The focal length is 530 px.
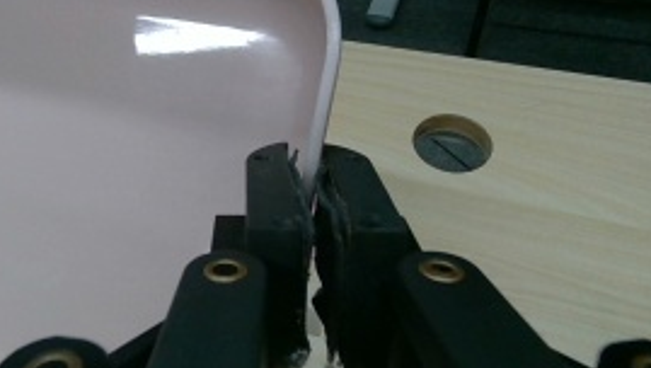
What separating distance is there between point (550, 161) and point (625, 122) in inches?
2.44

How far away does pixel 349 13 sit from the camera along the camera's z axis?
4.732 feet

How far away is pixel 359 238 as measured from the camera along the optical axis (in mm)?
77

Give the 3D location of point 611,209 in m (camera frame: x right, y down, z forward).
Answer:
(0.162, 0.014, 0.325)

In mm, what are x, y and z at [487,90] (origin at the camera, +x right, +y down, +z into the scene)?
(112, -66, 383)

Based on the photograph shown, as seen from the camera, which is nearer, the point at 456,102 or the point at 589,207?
the point at 589,207

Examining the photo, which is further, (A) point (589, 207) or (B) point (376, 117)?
(B) point (376, 117)

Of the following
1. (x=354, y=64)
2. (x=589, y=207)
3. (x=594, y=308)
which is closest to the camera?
(x=594, y=308)

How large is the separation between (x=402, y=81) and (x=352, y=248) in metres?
0.328

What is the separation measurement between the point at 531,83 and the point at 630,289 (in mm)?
155

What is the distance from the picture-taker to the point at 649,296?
0.964 feet

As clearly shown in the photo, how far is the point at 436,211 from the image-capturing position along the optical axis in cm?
32.4

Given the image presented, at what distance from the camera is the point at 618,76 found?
1.285 metres

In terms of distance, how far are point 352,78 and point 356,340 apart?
32.9 centimetres

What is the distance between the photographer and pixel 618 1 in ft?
4.551

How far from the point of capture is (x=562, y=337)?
28.1 cm

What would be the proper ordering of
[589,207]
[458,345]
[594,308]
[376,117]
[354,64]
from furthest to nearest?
[354,64], [376,117], [589,207], [594,308], [458,345]

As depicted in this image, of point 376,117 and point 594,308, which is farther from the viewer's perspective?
point 376,117

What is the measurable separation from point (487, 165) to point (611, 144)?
79 mm

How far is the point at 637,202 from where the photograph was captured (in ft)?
1.074

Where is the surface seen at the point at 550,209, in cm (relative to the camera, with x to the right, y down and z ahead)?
(12.9, 1.4, 32.5)

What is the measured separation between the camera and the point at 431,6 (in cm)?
145.1

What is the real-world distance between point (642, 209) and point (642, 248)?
2.6 cm
